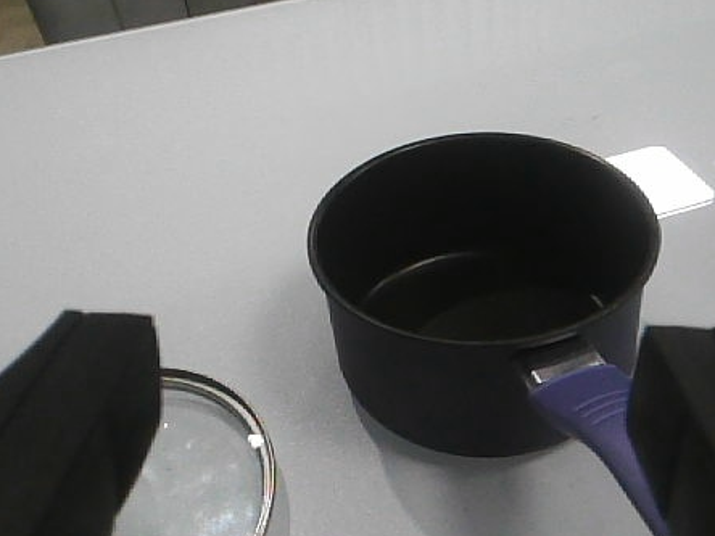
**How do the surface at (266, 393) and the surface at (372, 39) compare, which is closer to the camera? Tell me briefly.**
The surface at (266, 393), it seems.

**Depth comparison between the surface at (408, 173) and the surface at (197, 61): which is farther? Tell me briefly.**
I'd go with the surface at (197, 61).

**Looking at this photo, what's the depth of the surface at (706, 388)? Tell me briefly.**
Its depth is about 3.6 in.

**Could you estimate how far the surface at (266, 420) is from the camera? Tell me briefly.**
Around 16.5 in.

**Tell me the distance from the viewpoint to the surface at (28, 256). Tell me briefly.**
The depth is 21.9 in.

